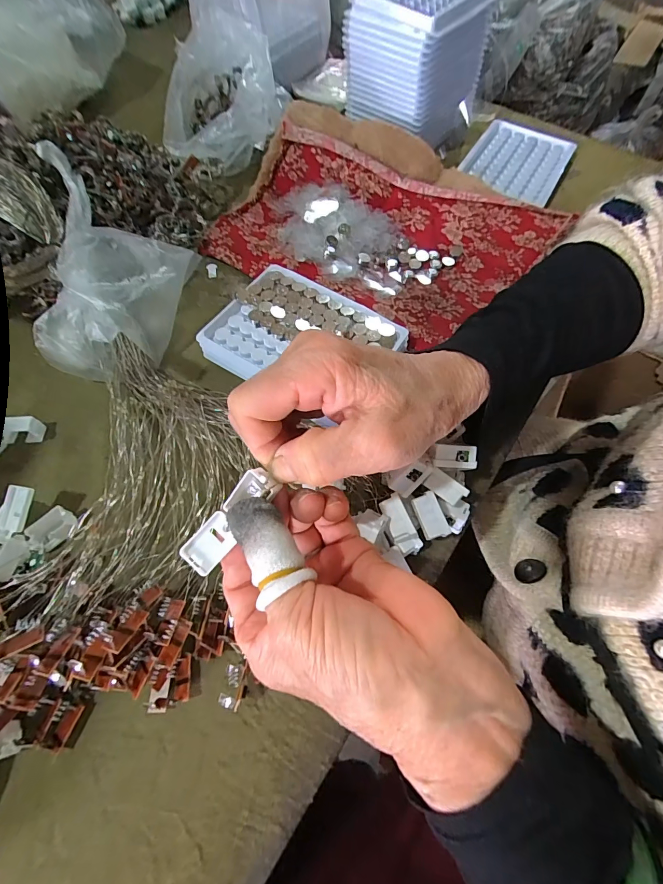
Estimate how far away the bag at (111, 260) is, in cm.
29.7
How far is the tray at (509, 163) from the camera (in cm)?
42.3
